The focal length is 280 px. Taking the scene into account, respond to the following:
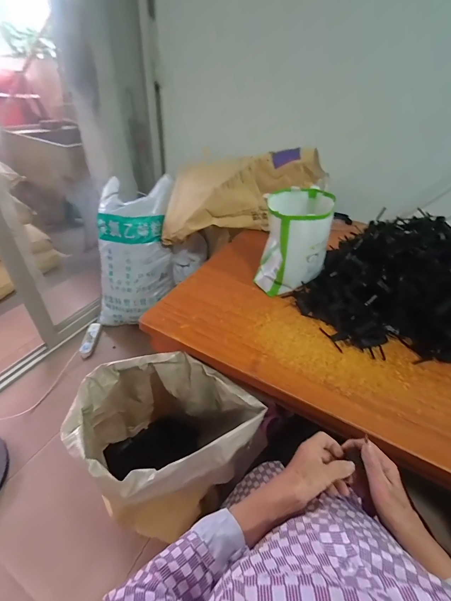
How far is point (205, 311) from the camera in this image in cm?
71.8

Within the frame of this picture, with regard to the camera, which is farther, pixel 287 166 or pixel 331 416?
pixel 287 166

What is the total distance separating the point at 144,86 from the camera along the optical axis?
4.198ft

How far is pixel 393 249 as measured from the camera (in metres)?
0.66

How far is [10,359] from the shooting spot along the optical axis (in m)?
1.29

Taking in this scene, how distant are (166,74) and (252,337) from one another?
1.29 meters

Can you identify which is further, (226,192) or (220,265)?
(226,192)

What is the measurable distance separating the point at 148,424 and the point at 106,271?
720 millimetres

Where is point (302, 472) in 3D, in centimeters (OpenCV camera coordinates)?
(10.8, 24.0, 38.8)

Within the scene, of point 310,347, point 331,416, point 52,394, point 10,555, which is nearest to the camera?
point 331,416

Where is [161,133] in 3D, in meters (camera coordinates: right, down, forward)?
(-0.323, -0.849, 1.410)

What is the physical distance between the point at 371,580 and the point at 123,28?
171.9cm

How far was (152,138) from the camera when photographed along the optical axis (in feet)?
4.59

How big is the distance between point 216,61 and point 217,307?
1.06 metres

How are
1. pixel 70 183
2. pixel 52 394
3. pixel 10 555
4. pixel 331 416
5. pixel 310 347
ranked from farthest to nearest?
pixel 70 183, pixel 52 394, pixel 10 555, pixel 310 347, pixel 331 416

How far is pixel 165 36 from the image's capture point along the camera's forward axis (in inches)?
45.63

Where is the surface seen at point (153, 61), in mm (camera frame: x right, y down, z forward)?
(-317, -1047, 1216)

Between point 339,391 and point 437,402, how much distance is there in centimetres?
19.3

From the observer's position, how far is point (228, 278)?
0.83 m

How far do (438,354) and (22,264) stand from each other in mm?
1388

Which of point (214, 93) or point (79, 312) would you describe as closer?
point (214, 93)

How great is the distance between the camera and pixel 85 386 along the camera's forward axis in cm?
57.8

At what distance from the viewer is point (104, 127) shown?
1.40 metres
